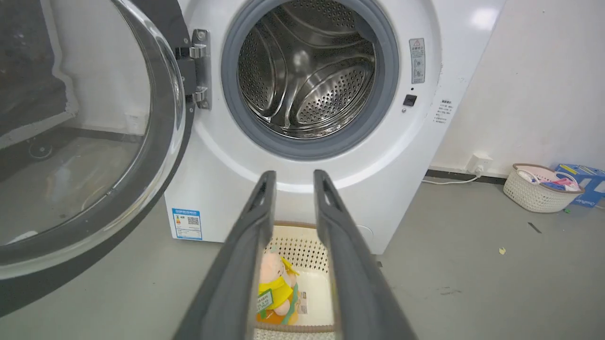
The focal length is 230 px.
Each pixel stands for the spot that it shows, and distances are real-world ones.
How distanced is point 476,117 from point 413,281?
2.739ft

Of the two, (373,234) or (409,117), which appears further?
(373,234)

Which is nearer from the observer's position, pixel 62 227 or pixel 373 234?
pixel 62 227

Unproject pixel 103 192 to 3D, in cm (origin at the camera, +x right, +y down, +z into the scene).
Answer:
(-27.6, 4.0, 31.6)

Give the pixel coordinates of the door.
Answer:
(71,142)

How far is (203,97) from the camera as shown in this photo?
43.8cm

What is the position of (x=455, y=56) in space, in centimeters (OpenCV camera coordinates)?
(28.2, -19.6, 40.7)

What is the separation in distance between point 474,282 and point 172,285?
0.861m

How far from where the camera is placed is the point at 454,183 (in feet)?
3.907

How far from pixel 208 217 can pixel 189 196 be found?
0.249ft

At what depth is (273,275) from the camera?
456 mm

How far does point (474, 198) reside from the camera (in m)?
1.097

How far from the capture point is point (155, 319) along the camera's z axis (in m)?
0.486

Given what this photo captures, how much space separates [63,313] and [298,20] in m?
0.928

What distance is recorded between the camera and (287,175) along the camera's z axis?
55.0 centimetres

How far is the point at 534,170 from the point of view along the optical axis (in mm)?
1126

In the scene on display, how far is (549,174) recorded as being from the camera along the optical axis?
1.103 meters

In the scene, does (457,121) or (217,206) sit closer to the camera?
(217,206)
